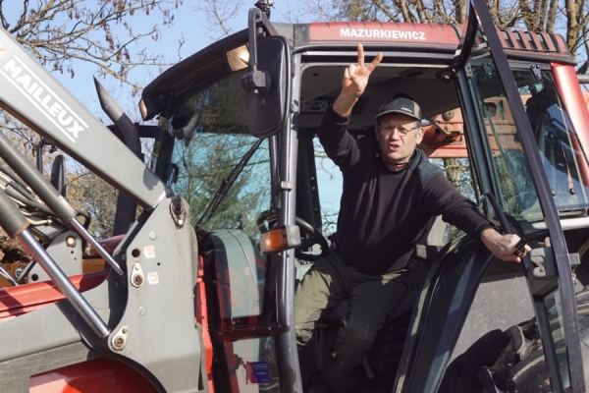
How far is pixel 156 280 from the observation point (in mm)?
2707

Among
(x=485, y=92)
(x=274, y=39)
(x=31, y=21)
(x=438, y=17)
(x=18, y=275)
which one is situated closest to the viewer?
(x=274, y=39)

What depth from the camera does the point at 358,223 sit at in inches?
136

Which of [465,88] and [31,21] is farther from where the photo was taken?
[31,21]

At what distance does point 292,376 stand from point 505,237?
949 mm

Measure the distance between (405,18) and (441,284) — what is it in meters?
8.50

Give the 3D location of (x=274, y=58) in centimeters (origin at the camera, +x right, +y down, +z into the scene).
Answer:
(-7, -47, 261)

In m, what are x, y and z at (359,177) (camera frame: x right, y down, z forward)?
(0.30, -0.09, 3.51)

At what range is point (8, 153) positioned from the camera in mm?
2617

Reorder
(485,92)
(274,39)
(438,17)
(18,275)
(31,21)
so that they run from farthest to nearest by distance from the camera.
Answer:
(438,17) > (31,21) > (18,275) > (485,92) > (274,39)

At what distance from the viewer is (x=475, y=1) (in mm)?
2840

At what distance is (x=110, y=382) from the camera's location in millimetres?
2723

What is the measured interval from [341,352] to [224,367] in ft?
1.88

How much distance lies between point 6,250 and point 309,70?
19.5ft

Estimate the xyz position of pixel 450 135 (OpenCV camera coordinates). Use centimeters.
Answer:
(90, -36, 446)

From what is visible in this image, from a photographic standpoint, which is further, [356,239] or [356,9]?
[356,9]

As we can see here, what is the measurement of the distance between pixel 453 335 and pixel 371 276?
639mm

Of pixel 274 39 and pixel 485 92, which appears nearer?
pixel 274 39

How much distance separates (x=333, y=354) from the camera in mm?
3412

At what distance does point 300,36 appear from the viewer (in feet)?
9.80

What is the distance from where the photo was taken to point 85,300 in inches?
102

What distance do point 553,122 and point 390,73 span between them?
0.74 metres

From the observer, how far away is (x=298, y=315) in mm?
3436
